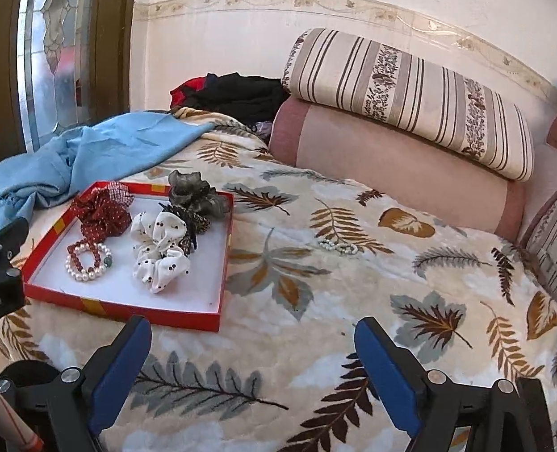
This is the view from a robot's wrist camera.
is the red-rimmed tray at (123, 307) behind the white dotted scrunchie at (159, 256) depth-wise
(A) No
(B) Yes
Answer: (A)
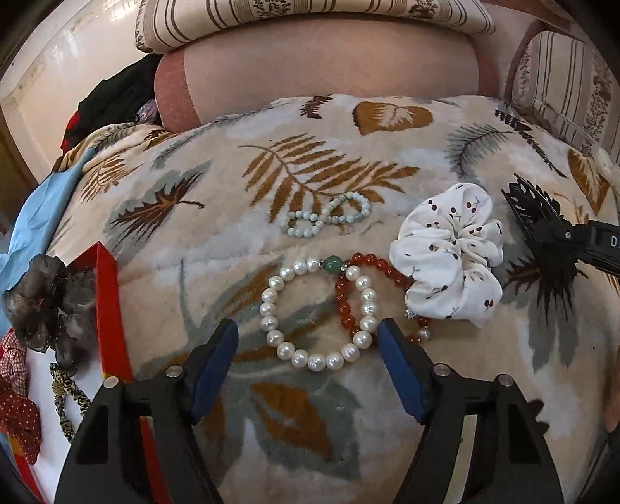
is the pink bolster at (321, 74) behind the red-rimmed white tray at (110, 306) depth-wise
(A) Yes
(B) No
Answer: (A)
